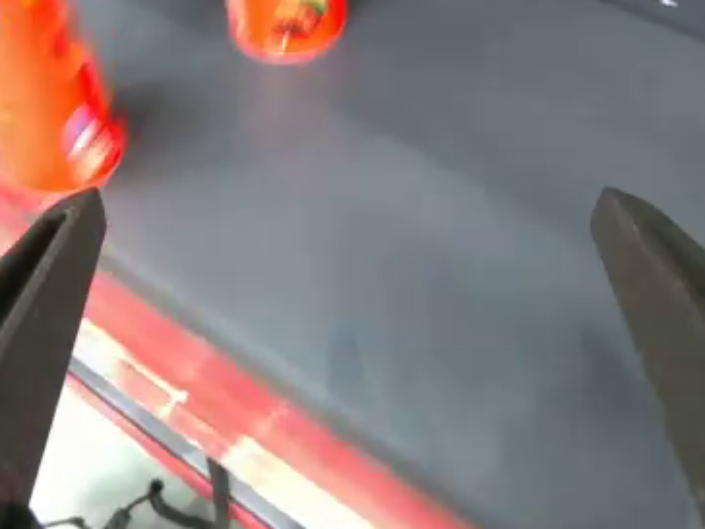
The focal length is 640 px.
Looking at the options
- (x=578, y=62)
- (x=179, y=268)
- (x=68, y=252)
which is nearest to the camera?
(x=68, y=252)

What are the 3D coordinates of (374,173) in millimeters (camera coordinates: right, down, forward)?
(10, -46, 318)

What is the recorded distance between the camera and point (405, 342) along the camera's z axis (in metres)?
0.277

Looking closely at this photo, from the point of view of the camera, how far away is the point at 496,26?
1.217 feet

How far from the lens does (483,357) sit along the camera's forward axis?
0.909ft

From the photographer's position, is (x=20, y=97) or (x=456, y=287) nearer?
(x=20, y=97)

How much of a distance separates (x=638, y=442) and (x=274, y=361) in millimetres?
149

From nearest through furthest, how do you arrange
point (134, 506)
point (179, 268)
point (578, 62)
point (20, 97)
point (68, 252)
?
point (68, 252) < point (20, 97) < point (179, 268) < point (578, 62) < point (134, 506)

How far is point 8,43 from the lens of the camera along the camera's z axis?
0.208 meters

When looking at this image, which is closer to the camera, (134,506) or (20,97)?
(20,97)

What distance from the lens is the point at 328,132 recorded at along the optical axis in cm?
32.8

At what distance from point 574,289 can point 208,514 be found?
0.954 m

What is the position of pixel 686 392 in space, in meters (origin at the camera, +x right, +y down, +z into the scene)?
(0.048, 0.019, 0.098)

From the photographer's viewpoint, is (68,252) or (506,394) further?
(506,394)

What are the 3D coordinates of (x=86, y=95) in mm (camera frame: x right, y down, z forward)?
(-114, -72, 258)

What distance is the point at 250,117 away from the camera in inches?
12.97

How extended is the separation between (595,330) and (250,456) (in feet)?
0.524

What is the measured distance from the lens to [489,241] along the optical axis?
0.996ft

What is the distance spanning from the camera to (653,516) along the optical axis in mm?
253

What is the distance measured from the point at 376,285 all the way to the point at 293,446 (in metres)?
0.078

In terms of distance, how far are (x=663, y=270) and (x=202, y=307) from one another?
20.9 cm

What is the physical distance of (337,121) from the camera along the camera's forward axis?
331 mm

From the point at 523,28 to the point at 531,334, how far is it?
190 mm
